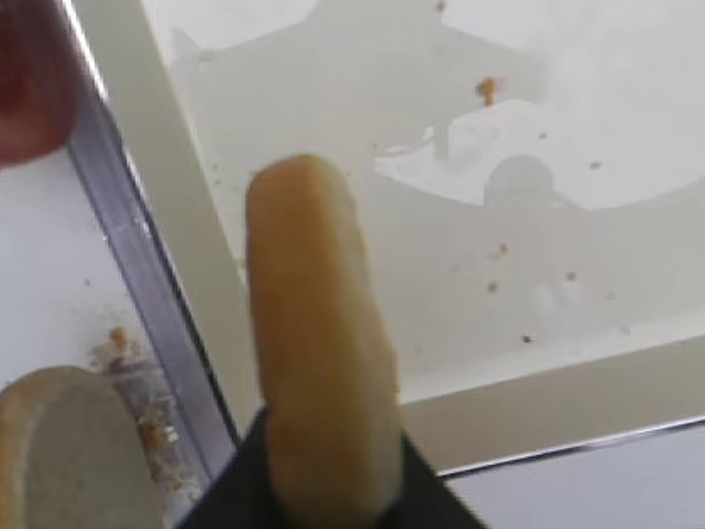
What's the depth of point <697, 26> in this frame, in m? 0.196 meters.
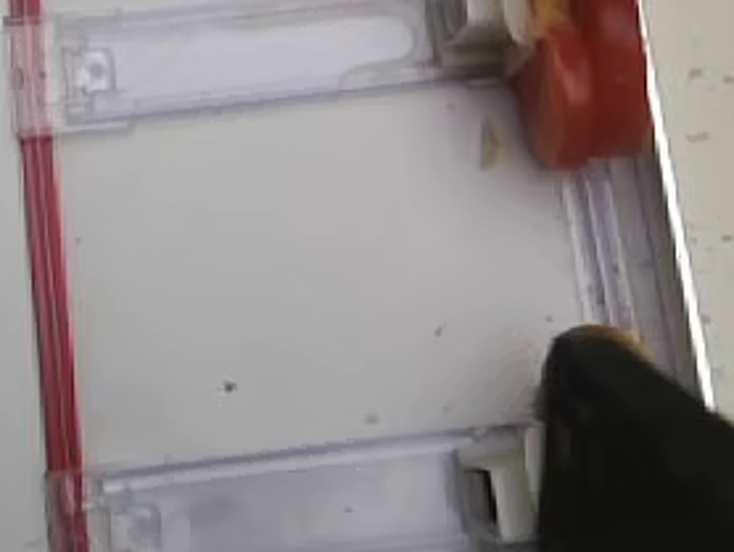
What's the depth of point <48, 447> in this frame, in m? 0.385 meters.
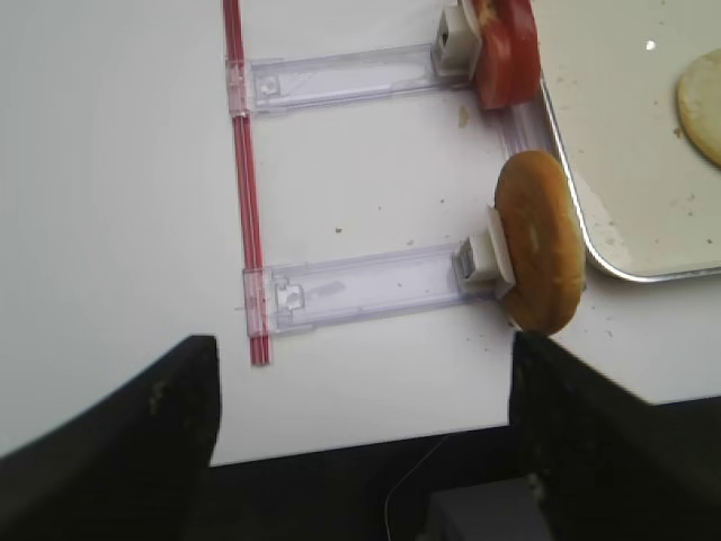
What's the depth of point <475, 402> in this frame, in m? 0.297 meters.
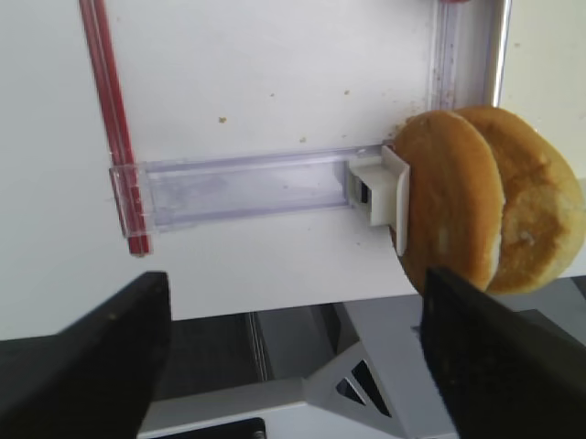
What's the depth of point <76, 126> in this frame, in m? 0.219 meters.
